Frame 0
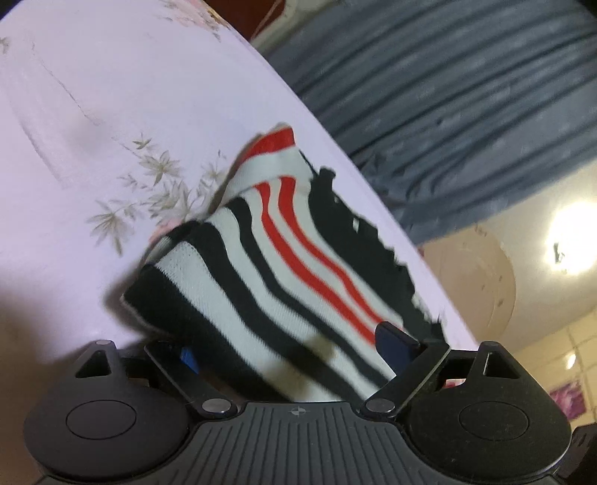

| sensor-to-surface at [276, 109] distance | 31cm. |
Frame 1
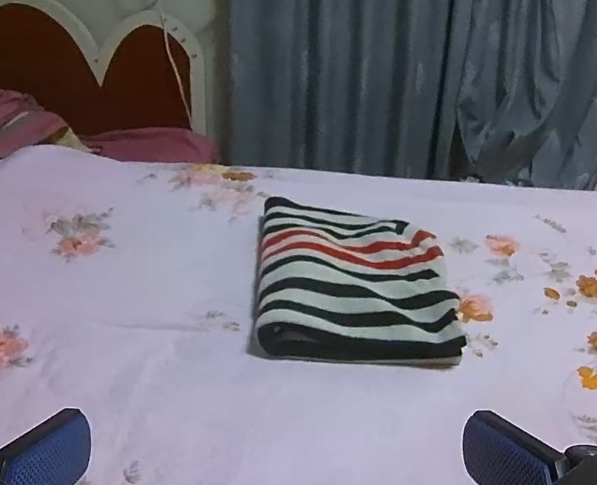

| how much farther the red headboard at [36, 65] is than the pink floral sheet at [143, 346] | 125cm. |
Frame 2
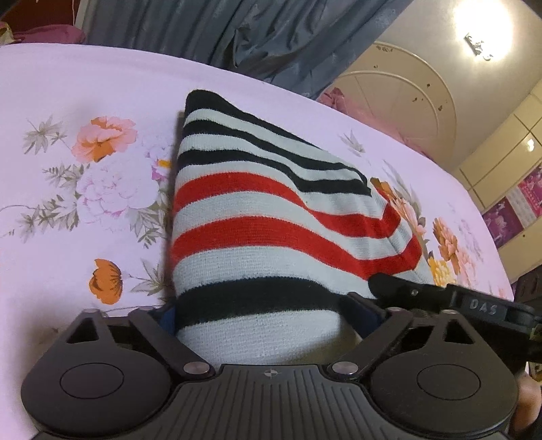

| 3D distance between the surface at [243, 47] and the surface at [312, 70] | 38cm. |
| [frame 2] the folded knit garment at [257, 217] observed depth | 14cm. |
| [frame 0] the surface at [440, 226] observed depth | 143cm. |
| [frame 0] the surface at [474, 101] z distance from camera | 106cm. |
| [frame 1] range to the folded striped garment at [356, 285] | 61cm. |
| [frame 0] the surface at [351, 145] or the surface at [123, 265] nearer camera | The surface at [123, 265]. |
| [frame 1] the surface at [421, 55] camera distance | 181cm. |
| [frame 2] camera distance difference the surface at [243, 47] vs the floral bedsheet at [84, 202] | 87cm. |
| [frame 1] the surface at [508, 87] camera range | 180cm. |
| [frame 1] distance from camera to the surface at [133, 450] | 45cm. |
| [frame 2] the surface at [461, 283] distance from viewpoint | 34cm. |
